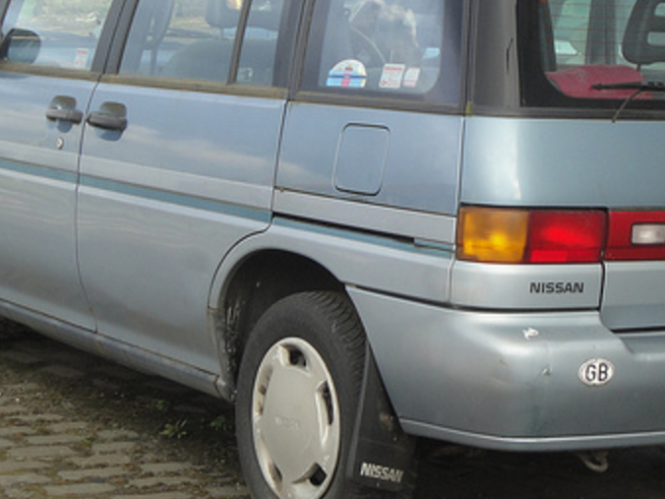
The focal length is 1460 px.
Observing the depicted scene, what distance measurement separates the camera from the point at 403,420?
367 centimetres

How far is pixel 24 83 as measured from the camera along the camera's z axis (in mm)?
5349

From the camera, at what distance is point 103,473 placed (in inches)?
184

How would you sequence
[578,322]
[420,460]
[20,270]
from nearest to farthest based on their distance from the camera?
[578,322]
[420,460]
[20,270]

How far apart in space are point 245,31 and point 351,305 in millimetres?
982

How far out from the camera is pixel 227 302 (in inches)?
170

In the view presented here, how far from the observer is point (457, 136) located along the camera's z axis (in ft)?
11.4

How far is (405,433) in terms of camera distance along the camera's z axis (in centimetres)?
379

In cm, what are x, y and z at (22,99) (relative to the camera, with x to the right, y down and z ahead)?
(-111, -54, 530)

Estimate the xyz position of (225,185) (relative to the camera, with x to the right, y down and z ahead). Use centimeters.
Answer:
(-31, -18, 423)

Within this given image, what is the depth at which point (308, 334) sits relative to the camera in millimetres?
3900

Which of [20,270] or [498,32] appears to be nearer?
[498,32]

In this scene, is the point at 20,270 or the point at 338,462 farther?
the point at 20,270

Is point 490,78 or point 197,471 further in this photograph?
point 197,471

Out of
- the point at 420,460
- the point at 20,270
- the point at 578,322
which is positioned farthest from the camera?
the point at 20,270

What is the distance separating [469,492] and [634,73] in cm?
155

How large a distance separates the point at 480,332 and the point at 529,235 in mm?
252

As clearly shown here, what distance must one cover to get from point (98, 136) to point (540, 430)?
205cm

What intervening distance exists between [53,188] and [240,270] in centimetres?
105

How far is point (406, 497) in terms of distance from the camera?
3.85m

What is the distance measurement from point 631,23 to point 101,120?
74.5 inches

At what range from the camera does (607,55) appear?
357 centimetres

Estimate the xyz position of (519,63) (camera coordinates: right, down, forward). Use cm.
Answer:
(45, -44, 347)
